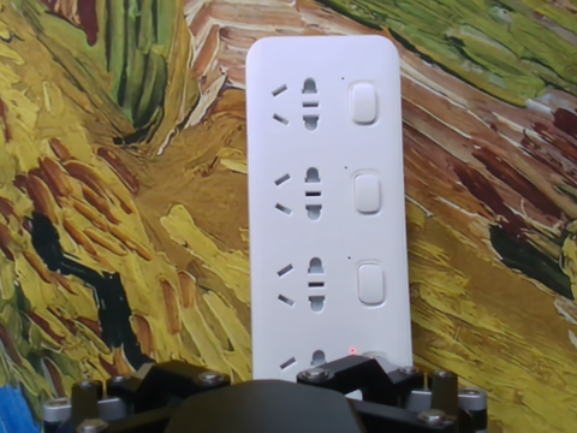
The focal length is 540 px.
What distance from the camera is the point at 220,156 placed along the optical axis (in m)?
0.276

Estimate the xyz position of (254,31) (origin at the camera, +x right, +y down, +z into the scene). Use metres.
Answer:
(-0.018, -0.095, 0.280)

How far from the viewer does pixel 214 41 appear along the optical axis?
0.278 metres

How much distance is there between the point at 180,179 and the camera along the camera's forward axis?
27.4cm

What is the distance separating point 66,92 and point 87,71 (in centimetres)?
1.5

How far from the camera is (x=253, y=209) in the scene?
0.248 m

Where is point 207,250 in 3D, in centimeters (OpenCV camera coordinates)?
(-4.1, 1.7, 27.3)

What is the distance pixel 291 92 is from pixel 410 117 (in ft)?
0.233

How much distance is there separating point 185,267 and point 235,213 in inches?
1.45

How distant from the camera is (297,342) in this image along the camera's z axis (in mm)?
245

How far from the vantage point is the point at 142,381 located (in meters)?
0.142

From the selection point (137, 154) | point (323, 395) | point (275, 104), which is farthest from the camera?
point (137, 154)

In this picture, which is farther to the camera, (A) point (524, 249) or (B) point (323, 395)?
(A) point (524, 249)

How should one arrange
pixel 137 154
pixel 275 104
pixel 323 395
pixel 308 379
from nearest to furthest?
pixel 323 395
pixel 308 379
pixel 275 104
pixel 137 154

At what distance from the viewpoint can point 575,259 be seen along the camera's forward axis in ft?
0.944

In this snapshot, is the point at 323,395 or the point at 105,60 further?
the point at 105,60

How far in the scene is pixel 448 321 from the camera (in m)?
0.281

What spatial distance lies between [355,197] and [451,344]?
9.5 cm

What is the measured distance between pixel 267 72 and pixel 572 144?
0.545ft

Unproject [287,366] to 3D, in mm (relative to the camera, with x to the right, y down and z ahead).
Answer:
(0, 67, 244)

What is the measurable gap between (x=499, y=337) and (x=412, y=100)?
5.09 inches

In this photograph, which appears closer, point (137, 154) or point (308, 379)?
point (308, 379)

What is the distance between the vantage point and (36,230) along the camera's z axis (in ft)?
0.878
